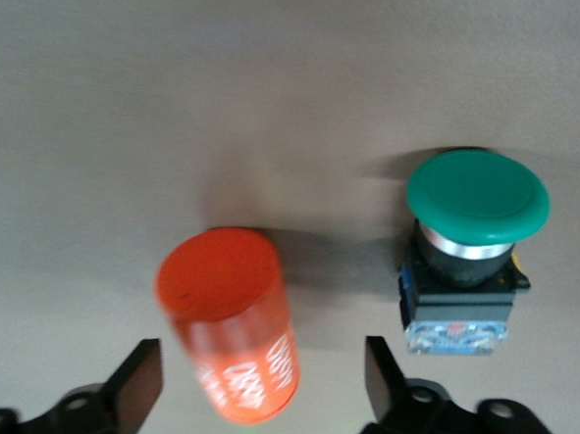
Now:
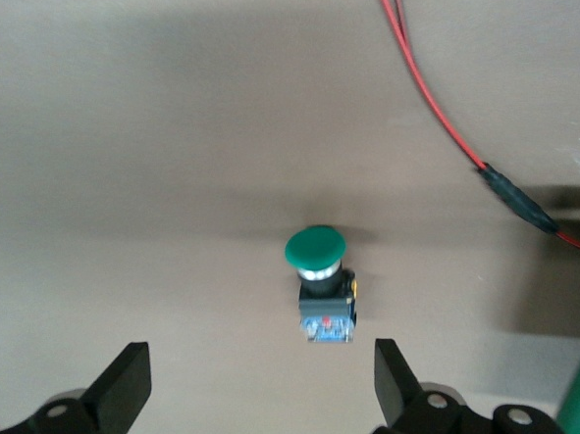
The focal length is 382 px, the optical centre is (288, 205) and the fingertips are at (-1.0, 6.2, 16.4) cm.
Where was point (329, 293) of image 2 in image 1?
[478, 283]
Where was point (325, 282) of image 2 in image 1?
[482, 264]
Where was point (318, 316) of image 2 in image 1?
[446, 320]
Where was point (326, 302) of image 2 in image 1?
[470, 297]
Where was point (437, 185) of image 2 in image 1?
out of view
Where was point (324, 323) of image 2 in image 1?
[452, 330]
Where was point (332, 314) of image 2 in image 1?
[472, 318]
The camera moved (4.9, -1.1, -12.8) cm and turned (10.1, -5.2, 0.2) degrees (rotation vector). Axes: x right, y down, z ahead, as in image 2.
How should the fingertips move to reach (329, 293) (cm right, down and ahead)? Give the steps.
Same point in image 1: (478, 283)
Lens distortion: small
Without the rotation = (478, 283) rotated by (-10.1, 5.2, -0.2) degrees = (536, 362)
Parallax in x = 536 - 329 = 207 px
Pixels from centre = 536 - 288 = 248 px
Depth = (focal length × move right - pixels from centre × move ahead) / parallax = (382 × 4.9 - 248 × (-12.8)) / 207 = (1871.8 - (-3174.4)) / 207 = 5046.2 / 207 = 24.4 cm
Right of the camera = (x - centre x) × depth / focal length = (329 - 288) × 24.4 / 382 = 2.6 cm
Down from the camera = (y - centre y) × depth / focal length = (293 - 205) × 24.4 / 382 = 5.6 cm
Offset = (right, down, depth) - fingertips = (2.6, 5.6, 24.4) - (-1.0, 6.2, 16.4) = (3.6, -0.6, 8.0) cm
Between the fingers? no
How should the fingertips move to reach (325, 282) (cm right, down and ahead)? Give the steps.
Same point in image 1: (482, 264)
Lens distortion: small
Without the rotation = (482, 264) rotated by (-10.1, 5.2, -0.2) degrees = (539, 340)
Parallax in x = 539 - 325 = 214 px
Pixels from centre = 539 - 288 = 251 px
Depth = (focal length × move right - pixels from centre × move ahead) / parallax = (382 × 4.9 - 251 × (-12.8)) / 214 = (1871.8 - (-3212.8)) / 214 = 5084.6 / 214 = 23.8 cm
Right of the camera = (x - centre x) × depth / focal length = (325 - 288) × 23.8 / 382 = 2.3 cm
Down from the camera = (y - centre y) × depth / focal length = (282 - 205) × 23.8 / 382 = 4.8 cm
Offset = (right, down, depth) - fingertips = (2.3, 4.8, 23.8) - (-1.0, 6.2, 16.4) = (3.3, -1.4, 7.4) cm
Between the fingers? no
